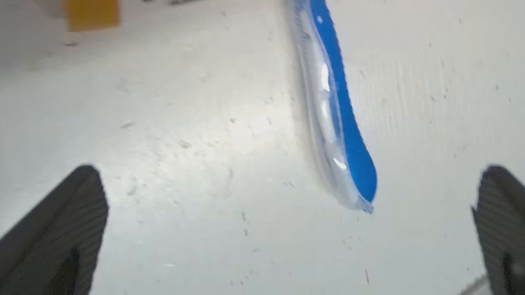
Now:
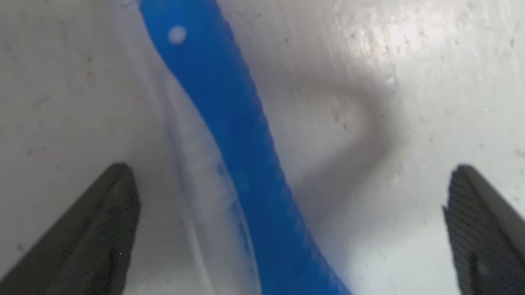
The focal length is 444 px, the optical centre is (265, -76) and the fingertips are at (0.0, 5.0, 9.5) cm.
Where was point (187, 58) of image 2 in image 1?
[322, 30]
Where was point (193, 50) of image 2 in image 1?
[324, 27]
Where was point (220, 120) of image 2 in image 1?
[331, 57]
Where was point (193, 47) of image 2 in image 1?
[324, 26]
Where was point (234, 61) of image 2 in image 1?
[335, 35]
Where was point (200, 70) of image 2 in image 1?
[326, 35]
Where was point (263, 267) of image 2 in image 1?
[339, 130]
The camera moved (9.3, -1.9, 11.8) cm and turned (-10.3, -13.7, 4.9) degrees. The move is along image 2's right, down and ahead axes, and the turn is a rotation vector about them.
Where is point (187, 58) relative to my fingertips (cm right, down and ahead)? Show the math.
Same point in image 1: (322, 30)
Lens distortion: small
With the camera's turn undone = (322, 30) rotated by (10.3, 13.7, -4.9) degrees = (439, -58)
Disparity in x = 439 - 187 = 252 px
Pixels from centre = 439 - 265 = 174 px
Depth = (focal length × move right - pixels from centre × move ahead) / disparity = (444 × 9.3 - 174 × 11.8) / 252 = (4129.2 - 2053.2) / 252 = 2076 / 252 = 8.2 cm
Right of the camera ≈ -1.5 cm
Down from the camera ≈ 2.3 cm
From the fingertips = (right, down, depth) - fingertips = (-1.5, 2.3, 8.2) - (0.0, 5.0, 9.5) = (-1.5, -2.7, -1.3) cm
Would closing now pinch that exact spot? no
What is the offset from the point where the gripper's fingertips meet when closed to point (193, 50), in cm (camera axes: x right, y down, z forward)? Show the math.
Same point in image 1: (324, 27)
Lens distortion: small
With the camera's turn undone = (324, 27) rotated by (10.3, 13.7, -4.9) degrees = (441, -61)
Disparity in x = 441 - 193 = 248 px
Pixels from centre = 441 - 265 = 176 px
Depth = (focal length × move right - pixels from centre × move ahead) / disparity = (444 × 9.3 - 176 × 11.8) / 248 = (4129.2 - 2076.8) / 248 = 2052.4 / 248 = 8.3 cm
Right of the camera ≈ -1.4 cm
Down from the camera ≈ 2.2 cm
From the fingertips = (right, down, depth) - fingertips = (-1.4, 2.2, 8.3) - (0.0, 5.0, 9.5) = (-1.4, -2.8, -1.2) cm
Would closing now pinch that exact spot? no
